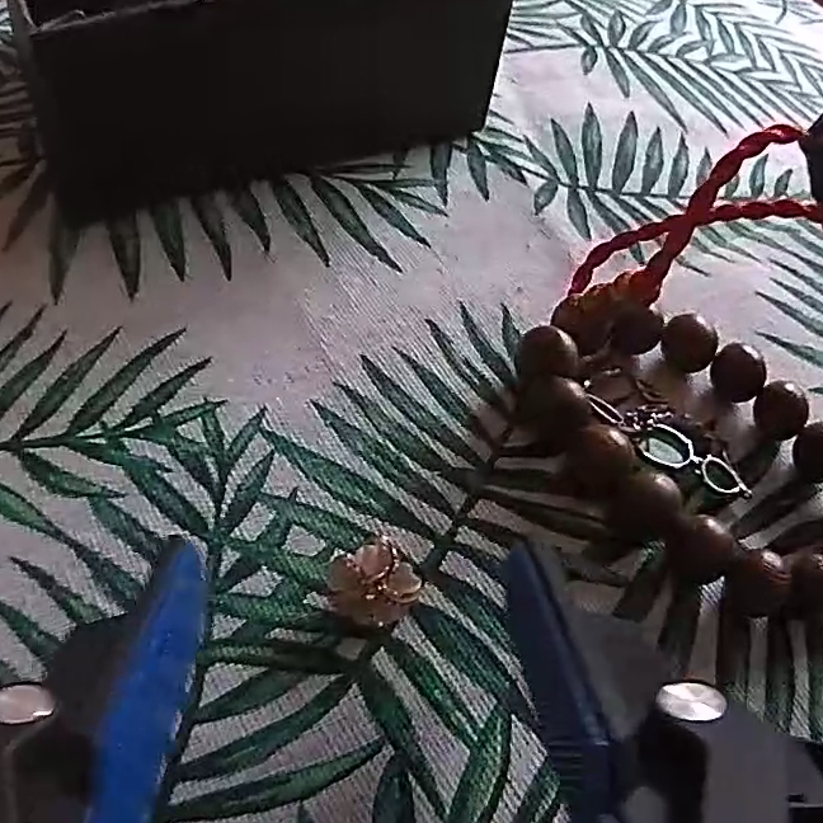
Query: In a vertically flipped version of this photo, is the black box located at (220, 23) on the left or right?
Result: left
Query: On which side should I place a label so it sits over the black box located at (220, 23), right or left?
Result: left
